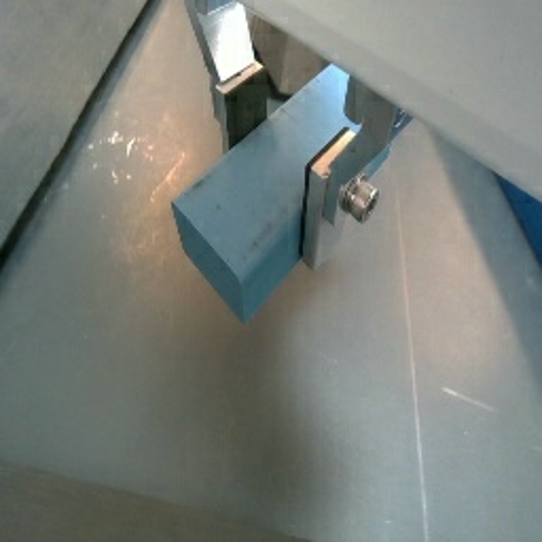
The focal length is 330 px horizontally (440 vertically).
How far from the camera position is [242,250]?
126mm

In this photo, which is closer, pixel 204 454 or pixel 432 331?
pixel 204 454

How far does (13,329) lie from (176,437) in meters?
0.11

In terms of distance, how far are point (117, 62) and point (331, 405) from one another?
292mm

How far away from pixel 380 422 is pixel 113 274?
0.557 ft

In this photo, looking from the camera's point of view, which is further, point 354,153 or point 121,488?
point 121,488

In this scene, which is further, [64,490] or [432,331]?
[432,331]

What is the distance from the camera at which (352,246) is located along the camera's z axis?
0.23m

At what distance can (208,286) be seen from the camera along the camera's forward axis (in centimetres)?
20.6

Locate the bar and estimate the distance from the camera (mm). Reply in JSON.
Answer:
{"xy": [255, 212], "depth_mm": 134}

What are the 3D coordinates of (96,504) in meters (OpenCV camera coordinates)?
(-0.071, 0.074, 0.139)

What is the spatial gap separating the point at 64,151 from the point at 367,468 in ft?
0.86

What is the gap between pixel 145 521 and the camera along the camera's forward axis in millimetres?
135

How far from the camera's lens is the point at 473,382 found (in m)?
0.19

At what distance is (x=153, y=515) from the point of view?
5.50 inches

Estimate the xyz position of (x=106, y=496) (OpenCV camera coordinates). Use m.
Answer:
(-0.070, 0.075, 0.145)

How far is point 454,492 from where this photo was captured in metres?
0.16

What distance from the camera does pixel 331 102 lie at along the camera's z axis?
16.5 centimetres
